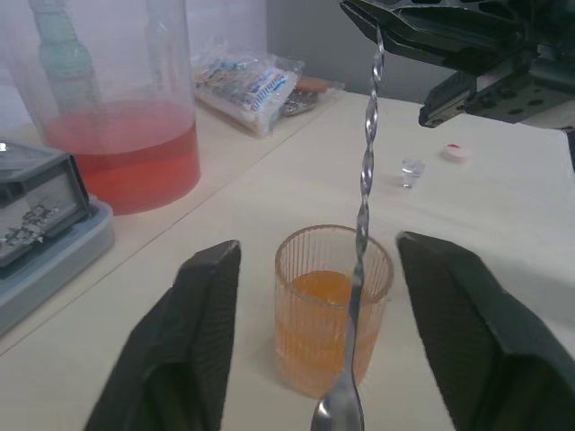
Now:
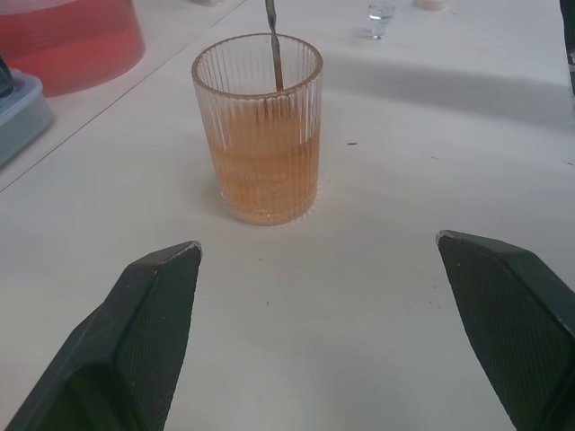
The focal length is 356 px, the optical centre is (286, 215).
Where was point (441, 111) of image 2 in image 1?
hidden
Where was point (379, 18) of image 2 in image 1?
[411, 172]
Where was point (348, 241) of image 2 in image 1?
[381, 411]
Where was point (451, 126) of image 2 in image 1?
hidden
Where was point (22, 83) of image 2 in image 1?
[97, 211]
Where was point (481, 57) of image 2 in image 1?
[504, 216]
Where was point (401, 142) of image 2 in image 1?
hidden
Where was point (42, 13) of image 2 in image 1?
[127, 155]
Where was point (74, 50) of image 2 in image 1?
[144, 182]
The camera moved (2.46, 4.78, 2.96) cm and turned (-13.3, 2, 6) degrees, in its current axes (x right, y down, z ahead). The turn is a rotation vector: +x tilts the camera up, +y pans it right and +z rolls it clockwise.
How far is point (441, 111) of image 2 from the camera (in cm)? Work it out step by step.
Same point in image 1: hidden, so can't triangulate
Depth ~ 29.8 cm
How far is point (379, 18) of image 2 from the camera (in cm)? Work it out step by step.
Same point in image 1: (411, 172)
Lens distortion: small
Corrected for the turn = (411, 172) rotated by (13.3, -2, -6) degrees = (395, 72)
Parallax in y = 72 - 18 = 54 px
Pixels from centre = 72 - 215 = -143 px
Depth = (focal length * move down - pixels from centre * move ahead) / parallax = (356 * 4.78 - (-143) * 2.96) / 54 = (1701.68 - (-423.28)) / 54 = 2124.96 / 54 = 39.4 cm
